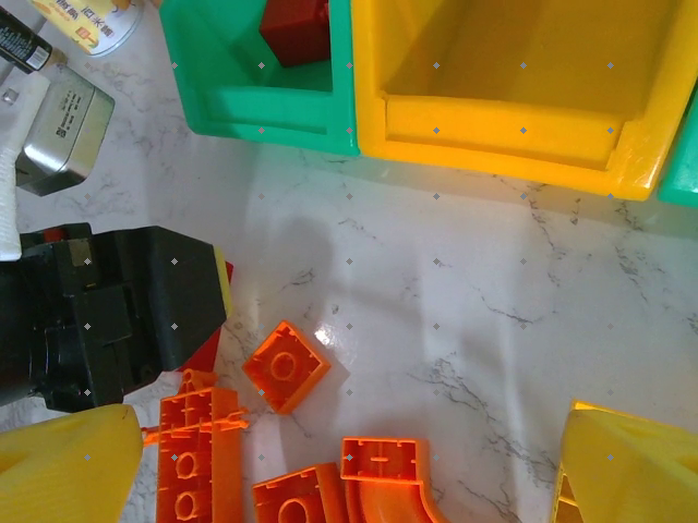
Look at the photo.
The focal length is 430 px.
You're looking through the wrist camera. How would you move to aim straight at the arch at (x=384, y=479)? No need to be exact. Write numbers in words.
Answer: Right by one centimetre, down by seven centimetres.
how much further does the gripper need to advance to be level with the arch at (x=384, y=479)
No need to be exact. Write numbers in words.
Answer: Four centimetres.
